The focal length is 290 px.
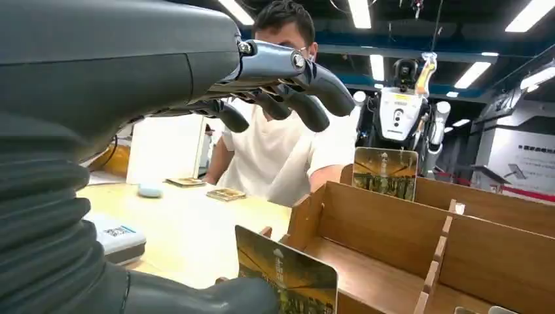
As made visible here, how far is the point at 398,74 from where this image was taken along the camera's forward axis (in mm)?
1967

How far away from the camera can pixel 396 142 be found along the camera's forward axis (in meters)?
1.908

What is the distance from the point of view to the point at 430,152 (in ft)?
6.187
